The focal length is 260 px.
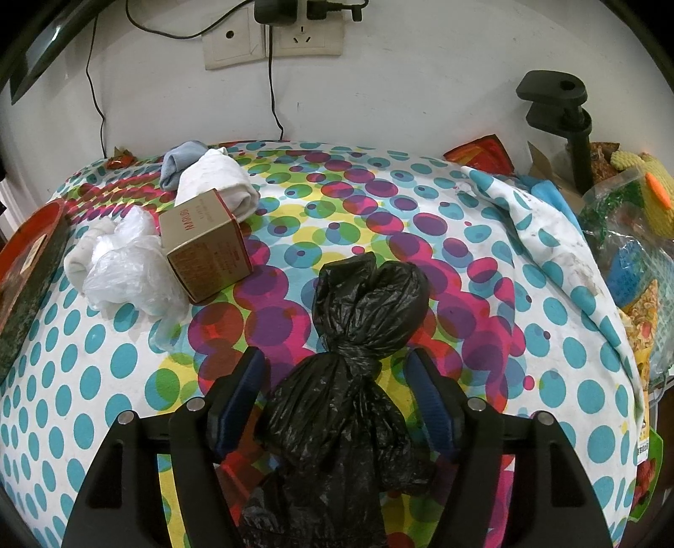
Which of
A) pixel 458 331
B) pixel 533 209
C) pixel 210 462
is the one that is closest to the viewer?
pixel 210 462

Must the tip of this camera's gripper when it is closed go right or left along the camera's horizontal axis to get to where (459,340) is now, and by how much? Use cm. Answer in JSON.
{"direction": "right", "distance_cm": 6.7}

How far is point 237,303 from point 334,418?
92mm

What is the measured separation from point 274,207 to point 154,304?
124mm

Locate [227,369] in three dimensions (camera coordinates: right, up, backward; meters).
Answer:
(-0.056, -0.042, -0.119)

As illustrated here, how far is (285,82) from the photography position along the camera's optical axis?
8.94 inches

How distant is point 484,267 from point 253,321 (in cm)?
15.3

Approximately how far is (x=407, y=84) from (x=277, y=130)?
168 mm

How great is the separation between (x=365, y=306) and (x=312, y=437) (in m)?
0.057

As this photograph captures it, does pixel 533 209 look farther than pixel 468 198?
No

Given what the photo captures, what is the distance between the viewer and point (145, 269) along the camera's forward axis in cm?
10.6

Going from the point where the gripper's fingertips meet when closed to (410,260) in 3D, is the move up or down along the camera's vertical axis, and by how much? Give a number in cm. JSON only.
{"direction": "up", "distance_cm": 5.4}

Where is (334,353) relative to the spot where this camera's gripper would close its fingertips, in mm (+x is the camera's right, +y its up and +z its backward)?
(-2, 9, 26)

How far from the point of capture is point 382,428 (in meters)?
0.082

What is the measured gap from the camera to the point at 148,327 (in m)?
0.131

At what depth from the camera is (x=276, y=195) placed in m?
0.213

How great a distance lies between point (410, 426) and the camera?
10.3cm

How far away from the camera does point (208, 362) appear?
0.397 feet

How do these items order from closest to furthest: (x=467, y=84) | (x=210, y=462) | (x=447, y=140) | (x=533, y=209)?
(x=210, y=462), (x=533, y=209), (x=467, y=84), (x=447, y=140)

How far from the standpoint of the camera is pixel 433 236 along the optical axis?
0.598 ft

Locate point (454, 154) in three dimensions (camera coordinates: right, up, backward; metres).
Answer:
(0.143, 0.161, -0.262)

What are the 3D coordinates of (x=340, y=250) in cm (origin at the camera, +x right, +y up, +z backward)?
(0.3, 2.4, -17.1)

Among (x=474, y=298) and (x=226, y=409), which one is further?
(x=474, y=298)

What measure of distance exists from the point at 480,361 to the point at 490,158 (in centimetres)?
25.9

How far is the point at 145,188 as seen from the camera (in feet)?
0.780

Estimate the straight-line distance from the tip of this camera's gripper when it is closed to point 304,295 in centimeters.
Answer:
4.2

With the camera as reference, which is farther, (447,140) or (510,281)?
(447,140)
